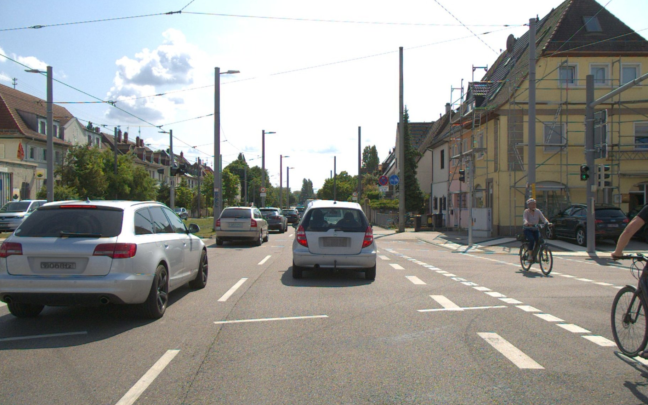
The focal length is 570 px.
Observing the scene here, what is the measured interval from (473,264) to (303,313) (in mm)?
8755

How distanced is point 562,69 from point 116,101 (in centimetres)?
2178

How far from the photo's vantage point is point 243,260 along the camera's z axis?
49.8ft

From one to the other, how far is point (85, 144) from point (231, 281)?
6843 cm

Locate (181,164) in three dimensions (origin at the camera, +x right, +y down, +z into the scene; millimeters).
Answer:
(-5958, -1495, 23875)

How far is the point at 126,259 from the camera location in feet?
20.8

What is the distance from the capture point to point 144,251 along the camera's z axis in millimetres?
6831

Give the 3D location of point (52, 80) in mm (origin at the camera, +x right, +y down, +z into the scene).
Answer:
(-14928, -6386, 31535)

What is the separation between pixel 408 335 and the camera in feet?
21.4

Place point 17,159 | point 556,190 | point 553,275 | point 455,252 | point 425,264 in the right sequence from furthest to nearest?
point 17,159, point 556,190, point 455,252, point 425,264, point 553,275

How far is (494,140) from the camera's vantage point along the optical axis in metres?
30.2

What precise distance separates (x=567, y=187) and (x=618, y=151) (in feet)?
11.6

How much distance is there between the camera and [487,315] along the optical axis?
306 inches

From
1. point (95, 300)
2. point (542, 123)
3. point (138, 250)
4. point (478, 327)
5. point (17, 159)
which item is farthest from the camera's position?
point (17, 159)

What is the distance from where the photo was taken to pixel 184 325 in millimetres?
6842

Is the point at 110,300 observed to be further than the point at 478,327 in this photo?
No

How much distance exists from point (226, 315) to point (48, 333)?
6.93ft

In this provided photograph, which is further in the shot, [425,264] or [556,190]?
[556,190]

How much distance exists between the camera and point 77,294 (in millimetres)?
5834

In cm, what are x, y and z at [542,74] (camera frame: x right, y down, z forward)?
(1117, -624, 2909)

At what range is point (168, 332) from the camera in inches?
255

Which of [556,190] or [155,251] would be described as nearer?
[155,251]

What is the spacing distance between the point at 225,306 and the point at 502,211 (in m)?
23.5
